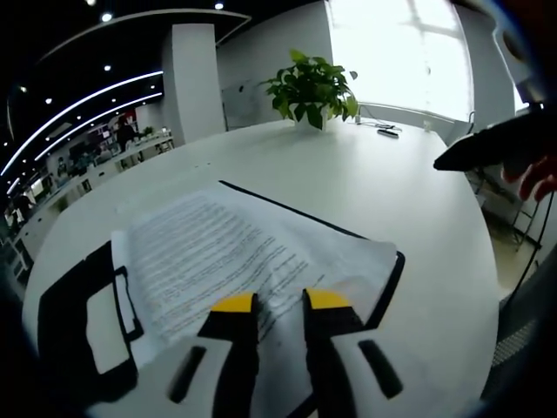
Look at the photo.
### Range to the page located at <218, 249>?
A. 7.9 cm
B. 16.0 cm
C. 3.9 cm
B. 16.0 cm

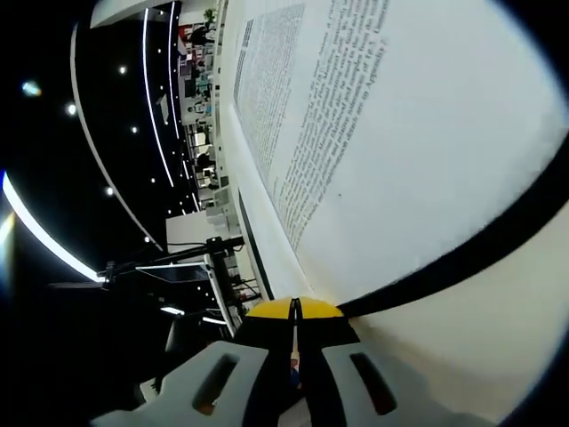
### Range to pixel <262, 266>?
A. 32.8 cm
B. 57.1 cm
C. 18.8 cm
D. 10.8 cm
A. 32.8 cm

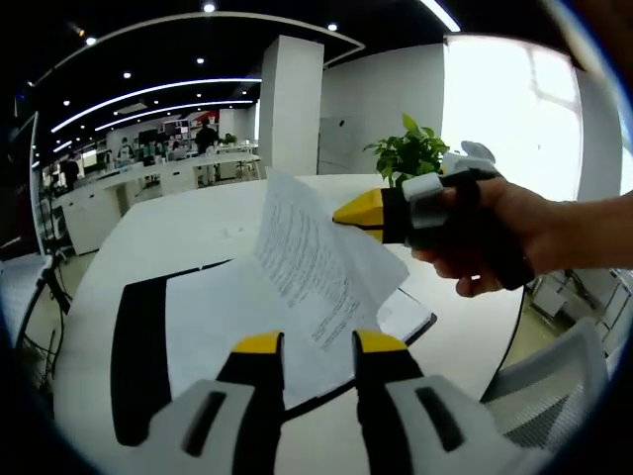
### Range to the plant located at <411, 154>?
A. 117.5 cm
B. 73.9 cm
B. 73.9 cm

